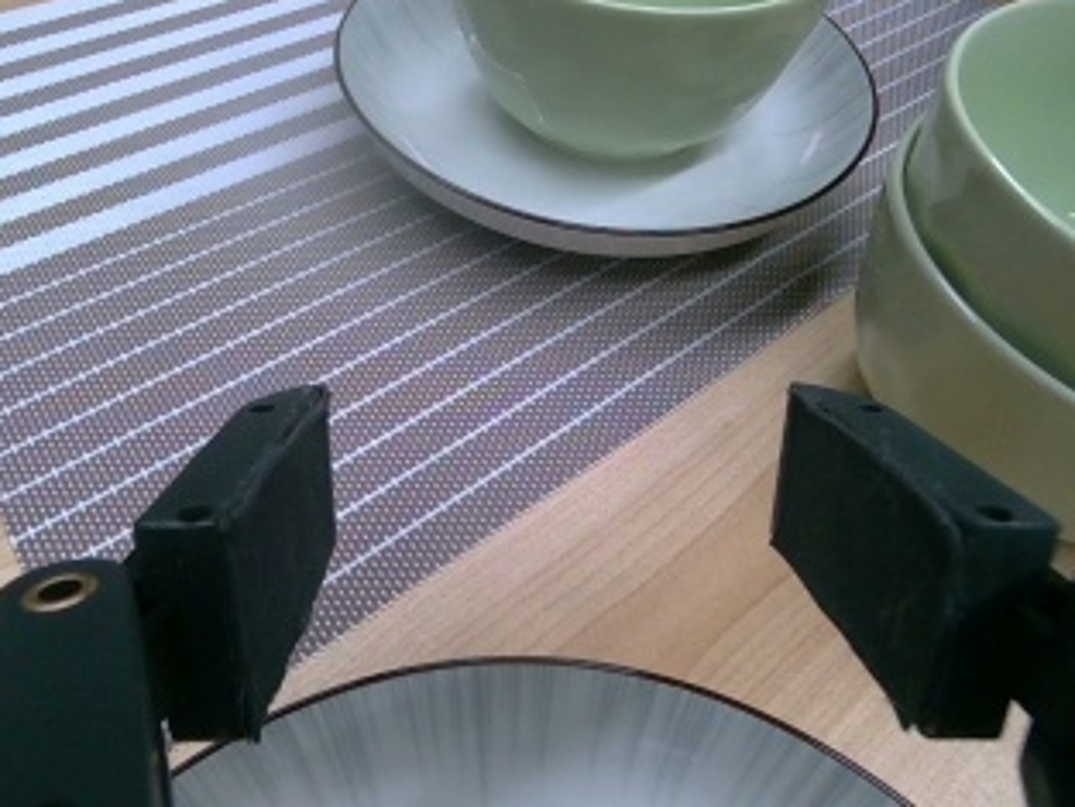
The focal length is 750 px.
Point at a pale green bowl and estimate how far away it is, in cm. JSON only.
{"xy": [623, 63], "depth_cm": 19.8}
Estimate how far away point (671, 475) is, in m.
0.19
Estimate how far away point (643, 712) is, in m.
0.12
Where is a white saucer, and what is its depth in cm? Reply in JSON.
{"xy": [695, 200], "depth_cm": 24.5}
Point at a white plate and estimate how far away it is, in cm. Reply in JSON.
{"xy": [503, 729], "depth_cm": 12.8}
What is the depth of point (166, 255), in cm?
22.9
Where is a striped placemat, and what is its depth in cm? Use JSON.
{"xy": [166, 248], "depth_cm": 23.0}
